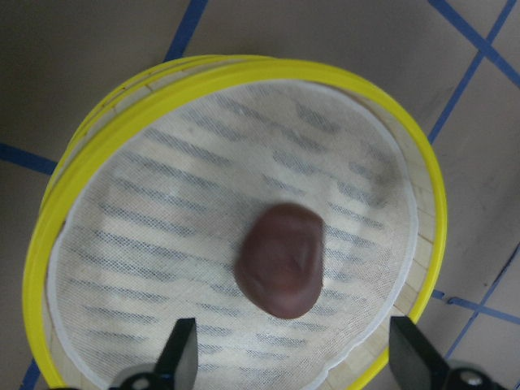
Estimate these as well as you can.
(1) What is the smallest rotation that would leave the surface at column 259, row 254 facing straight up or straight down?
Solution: 30°
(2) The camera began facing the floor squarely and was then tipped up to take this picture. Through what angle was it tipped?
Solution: 31°
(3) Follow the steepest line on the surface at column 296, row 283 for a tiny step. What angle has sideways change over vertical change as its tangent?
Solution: 79°
